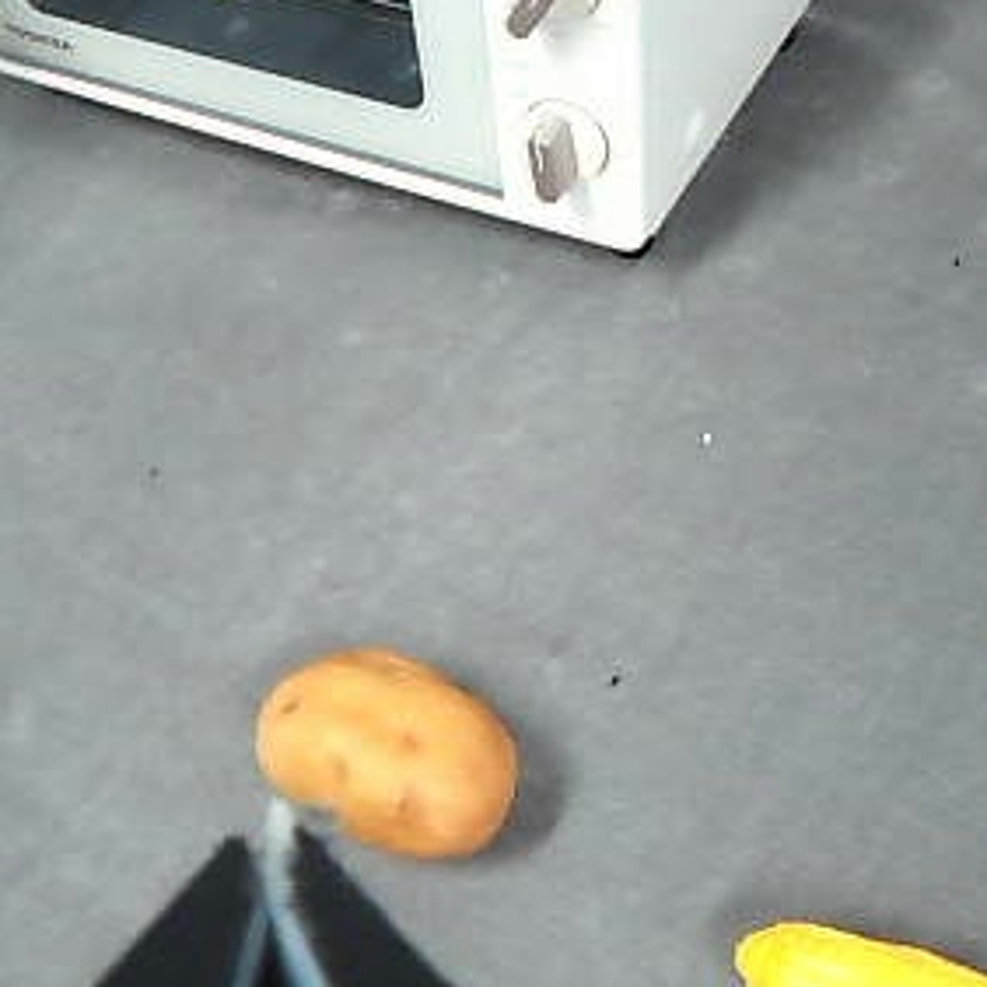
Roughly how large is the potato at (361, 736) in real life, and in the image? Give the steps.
Actual size ~ 8.7 cm
Edges: (274, 692), (509, 810)
Apparent size = sqrt((509 - 274)**2 + (810 - 692)**2) = 263 px
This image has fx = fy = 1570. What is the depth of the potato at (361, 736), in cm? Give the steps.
Distance = focal length * actual size / apparent size = 1570 * 8.7 / 263 = 51.9 cm
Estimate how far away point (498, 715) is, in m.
0.56
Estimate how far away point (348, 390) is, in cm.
66.4
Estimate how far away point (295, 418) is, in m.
0.66
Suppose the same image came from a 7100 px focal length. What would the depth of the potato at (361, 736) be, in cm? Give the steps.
Distance = focal length * actual size / apparent size = 7100 * 8.7 / 263 = 234.9 cm
